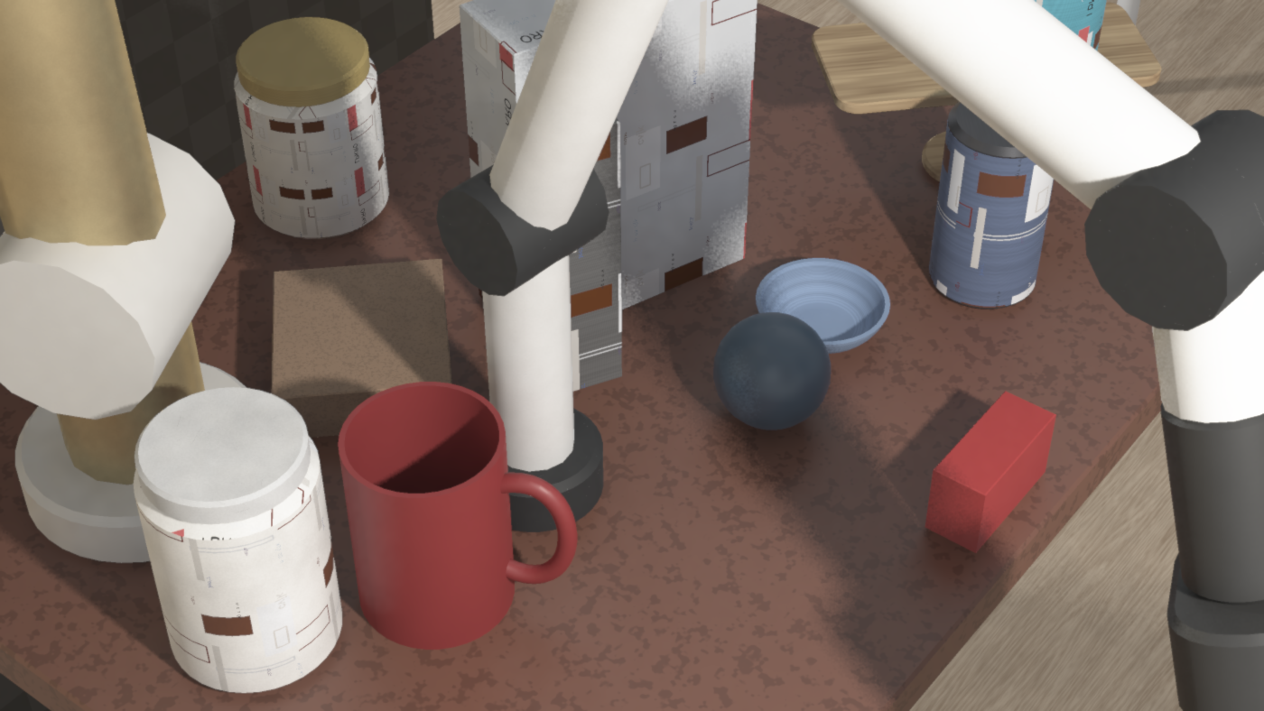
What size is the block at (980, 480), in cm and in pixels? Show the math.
Real span: about 9.0 cm
Edge pixels: (936, 532), (1042, 408)
Apparent span = sqrt((1042 - 936)^2 + (532 - 408)^2) = 163 px
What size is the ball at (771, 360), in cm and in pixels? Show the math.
Real span: about 6.5 cm
Edge pixels: (771, 312), (771, 429)
Apparent span = 429 - 312 = 117 px
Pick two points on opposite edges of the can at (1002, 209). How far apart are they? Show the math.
Real span: about 6.4 cm
Edge pixels: (937, 201), (1046, 215)
Apparent span = sqrt((1046 - 937)^2 + (215 - 201)^2) = 110 px
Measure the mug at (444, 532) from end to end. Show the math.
Real span: about 13.5 cm
Edge pixels: (352, 411), (506, 612)
Apparent span = sqrt((506 - 352)^2 + (612 - 411)^2) = 253 px
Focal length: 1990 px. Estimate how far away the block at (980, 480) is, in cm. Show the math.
Distance = focal length * real span / apparent span = 1990 * 9.0 / 163 = 109.9 cm
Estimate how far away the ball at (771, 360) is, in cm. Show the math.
Distance = focal length * real span / apparent span = 1990 * 6.5 / 117 = 110.6 cm
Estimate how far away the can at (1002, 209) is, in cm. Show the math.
Distance = focal length * real span / apparent span = 1990 * 6.4 / 110 = 115.8 cm
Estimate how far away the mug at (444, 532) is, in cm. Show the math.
Distance = focal length * real span / apparent span = 1990 * 13.5 / 253 = 106.2 cm
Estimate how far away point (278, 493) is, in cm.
92.2
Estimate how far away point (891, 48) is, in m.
1.27
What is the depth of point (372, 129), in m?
1.24
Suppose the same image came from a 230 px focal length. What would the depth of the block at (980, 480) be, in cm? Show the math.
Distance = focal length * real span / apparent span = 230 * 9.0 / 163 = 12.7 cm
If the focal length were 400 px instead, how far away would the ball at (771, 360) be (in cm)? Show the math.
Distance = focal length * real span / apparent span = 400 * 6.5 / 117 = 22.2 cm
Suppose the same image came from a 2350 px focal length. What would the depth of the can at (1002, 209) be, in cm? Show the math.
Distance = focal length * real span / apparent span = 2350 * 6.4 / 110 = 136.7 cm
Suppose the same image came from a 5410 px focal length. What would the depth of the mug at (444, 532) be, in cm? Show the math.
Distance = focal length * real span / apparent span = 5410 * 13.5 / 253 = 288.7 cm
